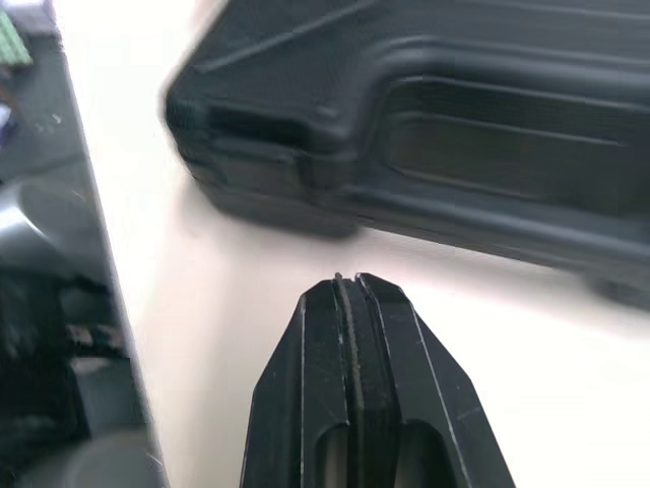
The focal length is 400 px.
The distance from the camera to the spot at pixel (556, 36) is 4.8 inches.
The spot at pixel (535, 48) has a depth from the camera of 4.8 inches.
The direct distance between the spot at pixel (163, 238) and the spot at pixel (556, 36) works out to 6.4 inches.
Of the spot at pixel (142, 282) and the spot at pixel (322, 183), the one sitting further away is the spot at pixel (142, 282).
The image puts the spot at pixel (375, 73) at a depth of 4.9 inches.
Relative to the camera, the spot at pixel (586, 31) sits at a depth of 4.8 inches.
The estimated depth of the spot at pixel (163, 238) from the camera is 6.8 inches.
